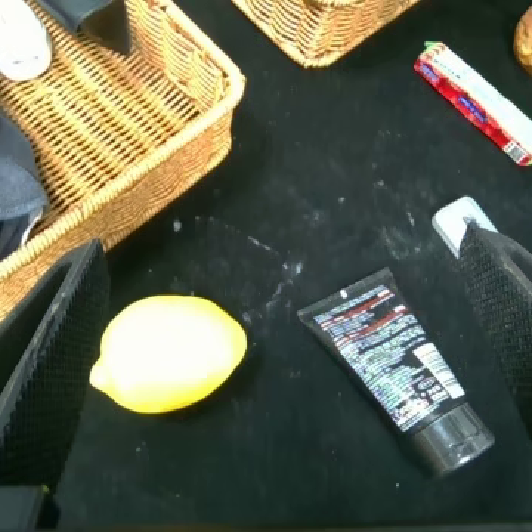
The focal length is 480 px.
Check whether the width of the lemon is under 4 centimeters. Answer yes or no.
no
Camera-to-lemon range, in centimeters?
25.5 centimeters
